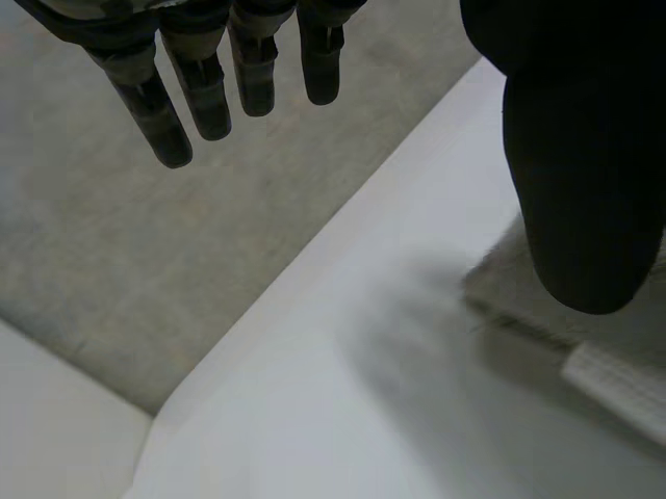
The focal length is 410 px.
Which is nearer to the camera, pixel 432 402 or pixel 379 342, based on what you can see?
pixel 432 402

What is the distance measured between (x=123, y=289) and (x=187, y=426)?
22.5 cm

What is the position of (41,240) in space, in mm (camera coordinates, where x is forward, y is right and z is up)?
(515, -372, 16)

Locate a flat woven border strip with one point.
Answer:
(614, 386)

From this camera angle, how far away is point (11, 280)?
1.697 ft

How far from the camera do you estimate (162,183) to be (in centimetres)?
53.1

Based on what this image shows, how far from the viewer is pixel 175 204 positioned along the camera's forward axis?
53.9cm

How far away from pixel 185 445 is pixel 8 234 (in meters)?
0.358

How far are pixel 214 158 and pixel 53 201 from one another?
0.676ft

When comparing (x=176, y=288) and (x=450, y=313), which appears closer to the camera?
(x=450, y=313)

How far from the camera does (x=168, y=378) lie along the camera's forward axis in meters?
0.584

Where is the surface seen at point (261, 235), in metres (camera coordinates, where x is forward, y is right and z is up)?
(0.571, -0.101, 0.025)

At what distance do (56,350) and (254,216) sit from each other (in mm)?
320

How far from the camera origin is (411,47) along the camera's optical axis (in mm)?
562

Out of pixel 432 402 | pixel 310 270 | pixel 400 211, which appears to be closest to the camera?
pixel 432 402

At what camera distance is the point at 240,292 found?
1.906ft

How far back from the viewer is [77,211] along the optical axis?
517 mm

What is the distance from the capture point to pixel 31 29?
1.537 feet
